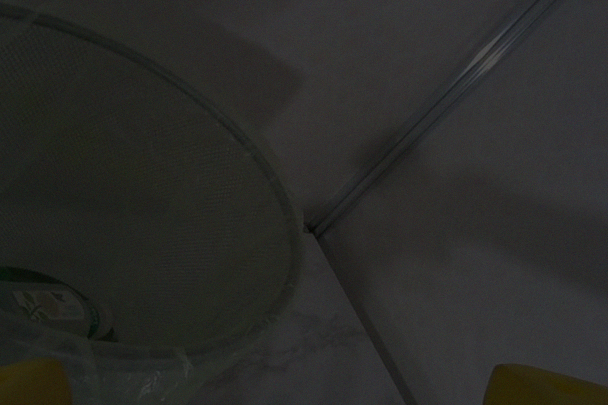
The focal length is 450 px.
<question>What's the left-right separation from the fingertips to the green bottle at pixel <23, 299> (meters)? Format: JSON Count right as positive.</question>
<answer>{"right_m": -0.216}</answer>
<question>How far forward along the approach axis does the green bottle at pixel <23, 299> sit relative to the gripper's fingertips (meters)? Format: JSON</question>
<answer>{"answer_m": 0.232}</answer>
